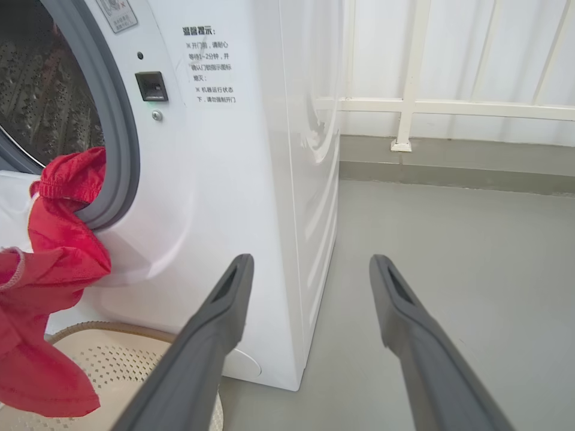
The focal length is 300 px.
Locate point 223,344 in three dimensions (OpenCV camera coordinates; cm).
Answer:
(-1.8, 3.5, 7.8)

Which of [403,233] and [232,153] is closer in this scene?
[232,153]

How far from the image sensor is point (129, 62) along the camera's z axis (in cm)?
24.4

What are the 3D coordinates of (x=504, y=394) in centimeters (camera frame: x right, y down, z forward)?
(36.8, 30.5, 44.5)

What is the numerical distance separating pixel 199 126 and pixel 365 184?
36.94 inches

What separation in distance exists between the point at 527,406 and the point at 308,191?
51.1 cm

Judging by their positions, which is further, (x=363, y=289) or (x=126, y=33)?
(x=363, y=289)

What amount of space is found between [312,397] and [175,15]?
0.536 metres

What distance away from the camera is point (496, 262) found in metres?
0.708

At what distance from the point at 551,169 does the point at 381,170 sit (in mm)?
570

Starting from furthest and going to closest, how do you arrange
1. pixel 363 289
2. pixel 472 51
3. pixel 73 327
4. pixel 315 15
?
1. pixel 472 51
2. pixel 363 289
3. pixel 73 327
4. pixel 315 15

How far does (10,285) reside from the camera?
243 mm

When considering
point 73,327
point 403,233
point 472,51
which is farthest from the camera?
point 472,51

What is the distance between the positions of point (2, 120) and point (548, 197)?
140.8cm

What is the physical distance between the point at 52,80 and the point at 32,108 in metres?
0.080

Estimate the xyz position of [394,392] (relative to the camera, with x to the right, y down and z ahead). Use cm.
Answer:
(18.4, 30.6, 46.9)

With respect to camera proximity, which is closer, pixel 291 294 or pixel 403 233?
pixel 291 294

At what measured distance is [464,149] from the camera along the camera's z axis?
3.661 feet

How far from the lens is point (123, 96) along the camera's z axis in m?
0.264

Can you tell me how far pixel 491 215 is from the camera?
87.5 centimetres

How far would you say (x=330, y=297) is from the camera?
2.150 ft

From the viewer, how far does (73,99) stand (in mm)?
662

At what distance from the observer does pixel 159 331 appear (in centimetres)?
44.6
